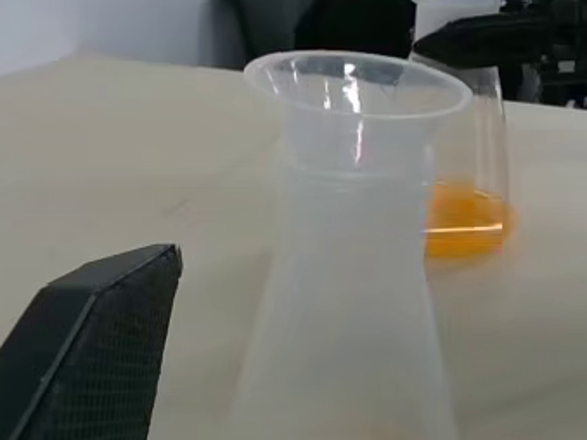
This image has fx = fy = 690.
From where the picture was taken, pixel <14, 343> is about 3 in away.
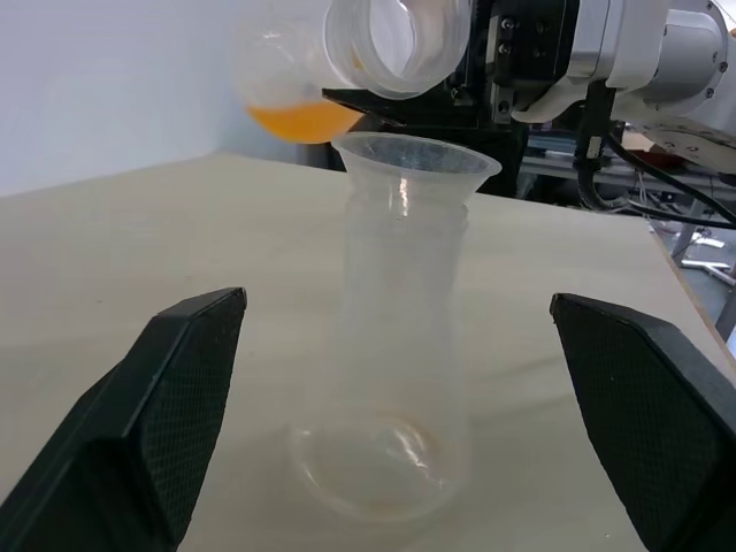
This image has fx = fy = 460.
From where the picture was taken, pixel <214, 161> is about 31 in away.
